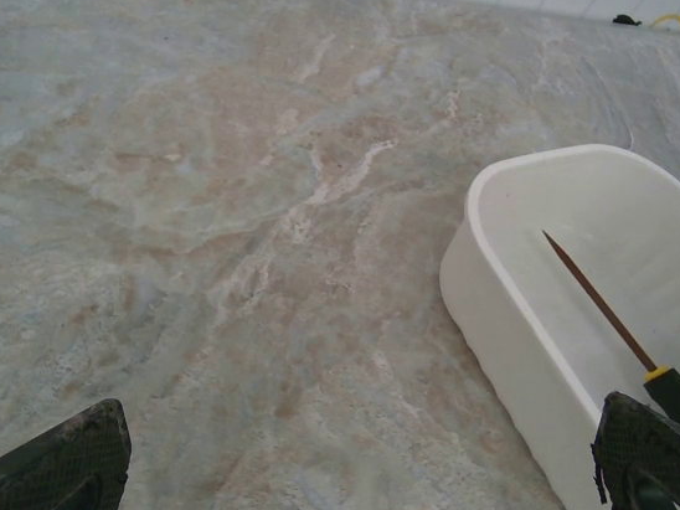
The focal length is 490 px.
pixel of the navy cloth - Navy cloth not found
the spot at 314,468 distance from the marbled tabletop at 209,205 - 14.9 cm
